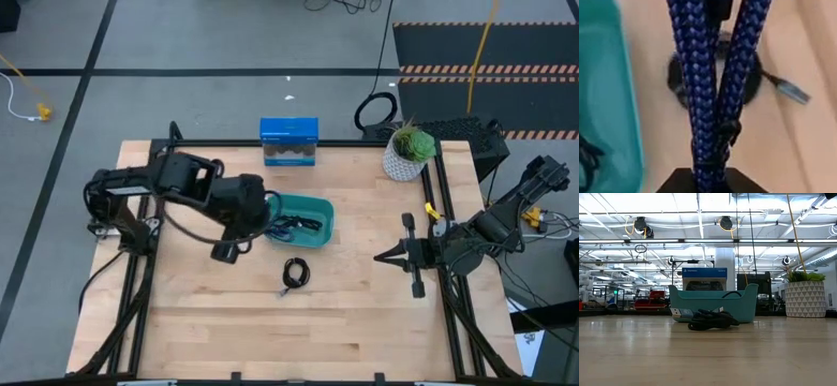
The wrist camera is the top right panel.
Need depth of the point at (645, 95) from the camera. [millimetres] 436
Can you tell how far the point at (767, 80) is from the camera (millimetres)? 435
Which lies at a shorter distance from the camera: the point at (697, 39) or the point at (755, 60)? point at (697, 39)
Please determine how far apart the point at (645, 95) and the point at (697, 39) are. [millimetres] 351
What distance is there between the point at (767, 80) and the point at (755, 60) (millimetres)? 24
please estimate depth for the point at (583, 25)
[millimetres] 437
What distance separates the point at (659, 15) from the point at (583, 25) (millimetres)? 79
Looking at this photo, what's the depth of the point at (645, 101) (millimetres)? 436
